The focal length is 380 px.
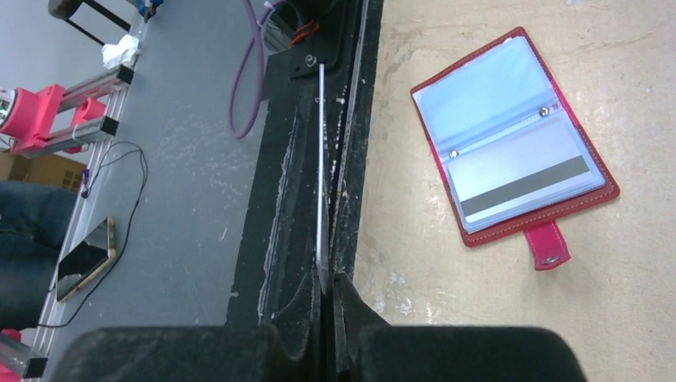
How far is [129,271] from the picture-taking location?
0.525 m

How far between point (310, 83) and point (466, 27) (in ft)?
0.573

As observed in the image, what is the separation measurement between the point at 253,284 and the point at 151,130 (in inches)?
14.72

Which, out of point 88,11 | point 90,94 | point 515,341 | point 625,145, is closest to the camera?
point 515,341

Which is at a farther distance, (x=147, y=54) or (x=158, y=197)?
(x=147, y=54)

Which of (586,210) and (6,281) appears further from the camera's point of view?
(6,281)

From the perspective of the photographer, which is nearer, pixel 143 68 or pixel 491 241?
pixel 491 241

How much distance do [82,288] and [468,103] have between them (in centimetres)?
62.6

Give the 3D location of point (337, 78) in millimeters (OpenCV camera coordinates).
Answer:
(-1, -124, 416)

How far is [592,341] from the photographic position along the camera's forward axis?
22.7 centimetres

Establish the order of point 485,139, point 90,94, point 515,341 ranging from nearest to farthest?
point 515,341
point 485,139
point 90,94

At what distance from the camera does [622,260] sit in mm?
232

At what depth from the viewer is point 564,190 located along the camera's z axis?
25.2 cm

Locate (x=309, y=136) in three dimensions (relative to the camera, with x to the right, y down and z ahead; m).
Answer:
(-0.032, -0.059, 0.410)

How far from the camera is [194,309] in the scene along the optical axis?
0.425 m

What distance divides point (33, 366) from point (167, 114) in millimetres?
450

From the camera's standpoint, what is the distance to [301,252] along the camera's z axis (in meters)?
0.370

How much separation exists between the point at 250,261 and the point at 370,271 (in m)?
0.142

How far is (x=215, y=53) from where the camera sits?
0.571 metres

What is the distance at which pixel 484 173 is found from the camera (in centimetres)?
28.7

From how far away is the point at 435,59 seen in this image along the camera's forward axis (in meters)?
0.355

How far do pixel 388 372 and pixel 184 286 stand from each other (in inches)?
18.33

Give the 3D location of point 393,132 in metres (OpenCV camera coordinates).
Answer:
(0.053, -0.055, 0.357)
